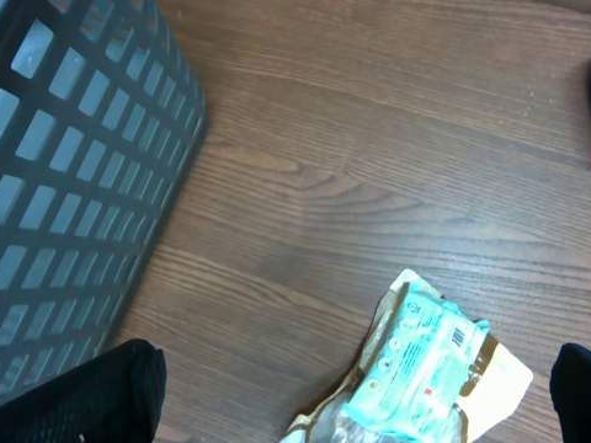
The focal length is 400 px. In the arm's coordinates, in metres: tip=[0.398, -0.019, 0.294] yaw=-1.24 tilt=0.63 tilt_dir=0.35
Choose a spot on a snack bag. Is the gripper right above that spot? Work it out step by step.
Snack bag: pixel (437, 382)
Going straight down, the gripper lands at: (353, 311)
Offset right in the image ≈ 0.071 m
Offset up in the image ≈ -0.056 m
Image right, in the arm's axes = (cos(yaw), sin(yaw)) = (cos(-1.24), sin(-1.24)) = (0.325, -0.946)
Image up, in the arm's axes = (-sin(yaw), cos(yaw)) = (0.946, 0.325)
Move = offset right × image right + offset up × image up = 0.071 × (0.325, -0.946) + (-0.056) × (0.946, 0.325) = (-0.030, -0.085) m
Target = tip + move = (0.398, -0.019) + (-0.030, -0.085) = (0.368, -0.104) m
Length of the move = √((-0.030)² + (-0.085)²) = 0.090 m
Lined up (within 0.02 m)? 0.090 ≥ 0.02, so no
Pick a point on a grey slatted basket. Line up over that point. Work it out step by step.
Grey slatted basket: pixel (81, 105)
Going straight down, the gripper lands at: (353, 311)
Offset right in the image ≈ -0.156 m
Offset up in the image ≈ 0.121 m
Image right, in the arm's axes = (cos(yaw), sin(yaw)) = (cos(-1.24), sin(-1.24)) = (0.325, -0.946)
Image up, in the arm's axes = (-sin(yaw), cos(yaw)) = (0.946, 0.325)
Move = offset right × image right + offset up × image up = -0.156 × (0.325, -0.946) + 0.121 × (0.946, 0.325) = (0.064, 0.187) m
Target = tip + move = (0.398, -0.019) + (0.064, 0.187) = (0.462, 0.168) m
Length of the move = √(0.064² + 0.187²) = 0.198 m
Lined up already (within 0.02 m)? 0.198 ≥ 0.02, so no
